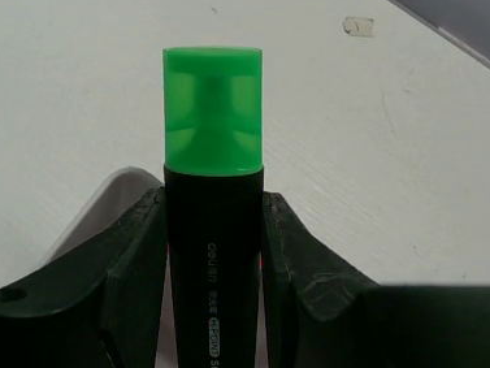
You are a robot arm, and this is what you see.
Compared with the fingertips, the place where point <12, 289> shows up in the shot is lower.
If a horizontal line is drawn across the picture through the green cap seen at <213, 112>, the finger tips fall below it.
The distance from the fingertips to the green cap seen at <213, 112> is 3.6 cm.
